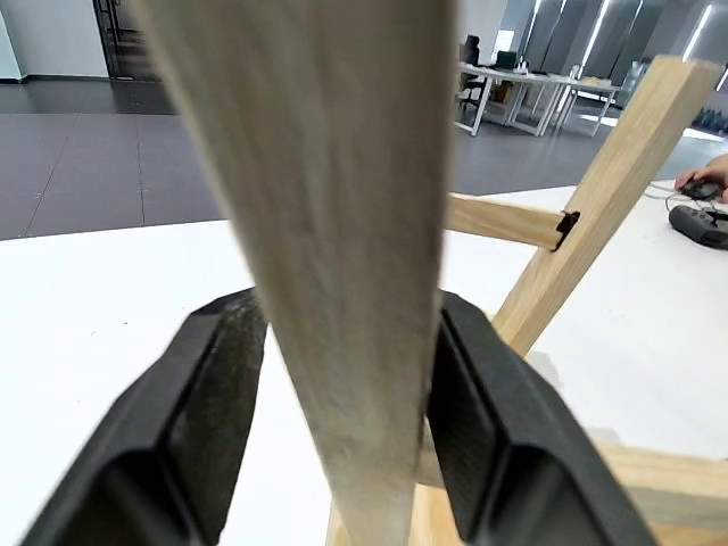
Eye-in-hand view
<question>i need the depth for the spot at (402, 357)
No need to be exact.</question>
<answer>Roughly 6 cm.</answer>
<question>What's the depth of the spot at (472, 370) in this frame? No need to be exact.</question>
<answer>Roughly 6 cm.</answer>
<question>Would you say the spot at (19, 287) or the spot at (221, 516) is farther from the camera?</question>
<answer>The spot at (19, 287).</answer>
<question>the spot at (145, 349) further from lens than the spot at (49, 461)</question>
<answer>Yes.</answer>
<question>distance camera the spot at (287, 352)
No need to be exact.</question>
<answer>Roughly 6 cm.</answer>
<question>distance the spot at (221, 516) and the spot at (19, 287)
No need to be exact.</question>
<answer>Roughly 39 cm.</answer>
